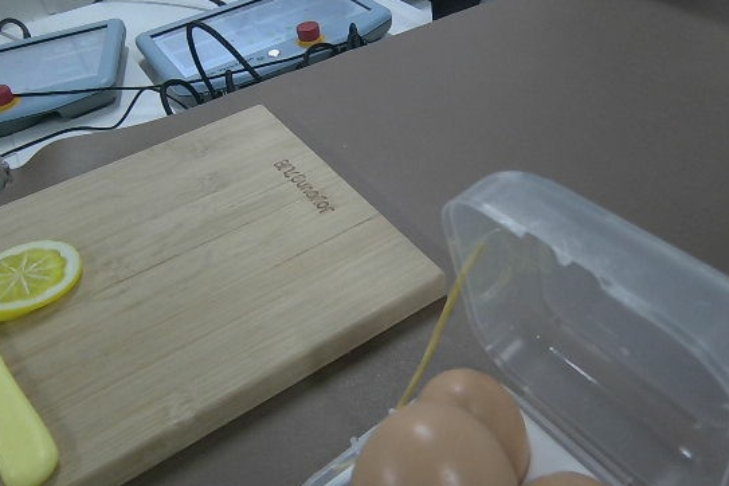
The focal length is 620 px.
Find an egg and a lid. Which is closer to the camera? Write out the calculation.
Egg: at (431, 471), depth: about 14.2 cm
Lid: at (642, 357), depth: about 21.5 cm
Depths: 14.2 < 21.5
Answer: egg
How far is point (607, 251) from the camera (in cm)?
15.6
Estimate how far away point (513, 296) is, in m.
0.235
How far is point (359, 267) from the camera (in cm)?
33.3
